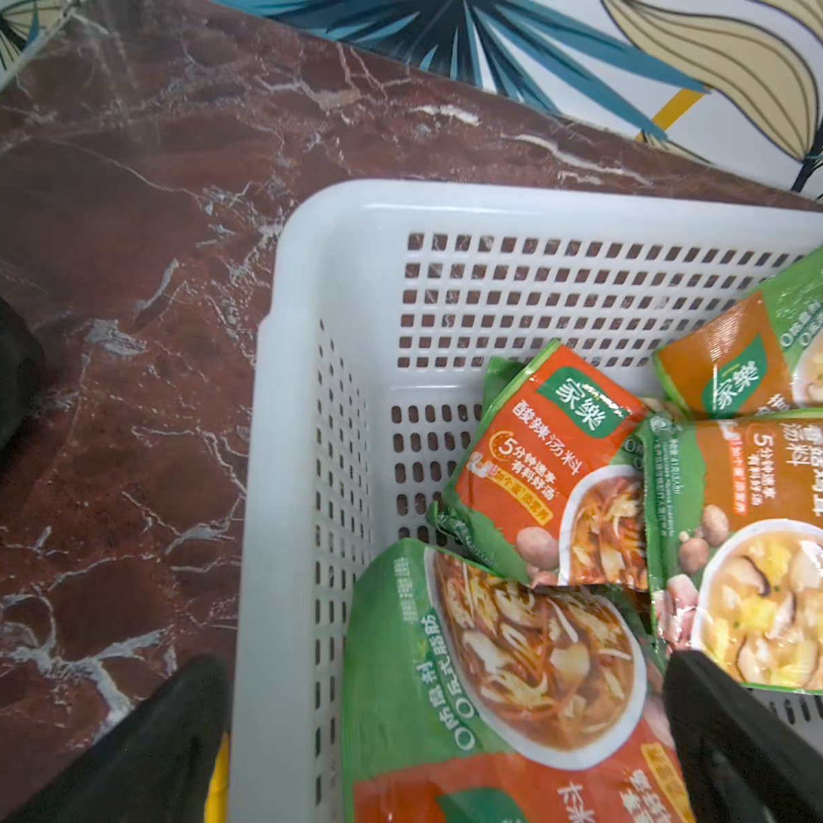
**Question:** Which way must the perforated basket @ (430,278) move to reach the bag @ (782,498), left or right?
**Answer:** Right

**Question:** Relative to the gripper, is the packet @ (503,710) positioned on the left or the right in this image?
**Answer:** Right

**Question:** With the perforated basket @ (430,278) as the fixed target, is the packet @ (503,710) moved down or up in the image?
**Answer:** Up

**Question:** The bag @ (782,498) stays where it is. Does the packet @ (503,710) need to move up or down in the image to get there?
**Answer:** Up

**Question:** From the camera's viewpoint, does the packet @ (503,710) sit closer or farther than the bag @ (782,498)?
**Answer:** Closer

